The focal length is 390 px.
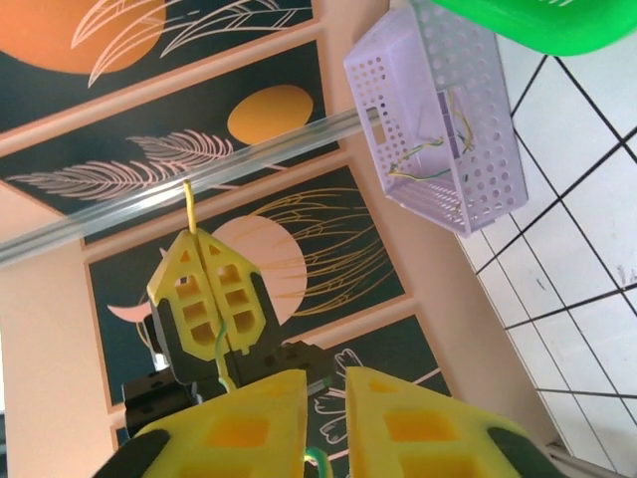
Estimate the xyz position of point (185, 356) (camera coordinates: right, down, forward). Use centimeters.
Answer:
(-5.8, 4.9, 17.2)

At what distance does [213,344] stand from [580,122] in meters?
0.341

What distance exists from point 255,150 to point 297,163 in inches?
3.78

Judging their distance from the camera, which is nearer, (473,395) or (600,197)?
(600,197)

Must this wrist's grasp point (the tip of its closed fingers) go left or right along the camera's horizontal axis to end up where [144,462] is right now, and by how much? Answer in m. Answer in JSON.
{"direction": "left", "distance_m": 0.027}

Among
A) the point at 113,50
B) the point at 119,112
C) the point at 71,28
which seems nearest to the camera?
the point at 71,28

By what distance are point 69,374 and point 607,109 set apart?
0.941m

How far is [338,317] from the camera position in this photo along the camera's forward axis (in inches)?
30.08

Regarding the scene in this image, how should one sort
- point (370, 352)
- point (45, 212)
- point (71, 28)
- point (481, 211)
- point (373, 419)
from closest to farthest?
point (373, 419)
point (481, 211)
point (71, 28)
point (370, 352)
point (45, 212)

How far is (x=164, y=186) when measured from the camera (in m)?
0.863

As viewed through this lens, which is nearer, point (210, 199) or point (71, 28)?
point (71, 28)

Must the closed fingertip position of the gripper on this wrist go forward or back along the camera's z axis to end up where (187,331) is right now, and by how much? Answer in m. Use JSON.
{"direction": "forward", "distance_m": 0.082}

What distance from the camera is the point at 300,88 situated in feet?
2.477

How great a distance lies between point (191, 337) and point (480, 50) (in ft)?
1.257

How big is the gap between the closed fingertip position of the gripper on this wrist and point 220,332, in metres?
0.100

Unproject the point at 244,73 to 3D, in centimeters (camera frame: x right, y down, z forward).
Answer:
(-12.7, -29.3, 67.5)

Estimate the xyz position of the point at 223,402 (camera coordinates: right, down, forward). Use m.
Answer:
(-0.018, 0.030, 0.073)

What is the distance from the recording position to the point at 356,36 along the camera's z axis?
68.8 cm

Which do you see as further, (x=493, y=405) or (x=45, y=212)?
(x=45, y=212)

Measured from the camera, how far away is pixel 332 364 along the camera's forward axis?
8.06 inches

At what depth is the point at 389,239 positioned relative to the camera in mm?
799

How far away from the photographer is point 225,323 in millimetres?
183

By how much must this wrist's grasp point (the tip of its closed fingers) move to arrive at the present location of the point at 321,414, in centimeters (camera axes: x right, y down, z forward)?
(0.5, 27.7, 61.9)

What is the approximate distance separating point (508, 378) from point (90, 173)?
0.869 metres

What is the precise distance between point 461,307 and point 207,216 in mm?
554

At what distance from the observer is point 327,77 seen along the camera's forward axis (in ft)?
2.479

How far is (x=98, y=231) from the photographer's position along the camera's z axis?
871 millimetres
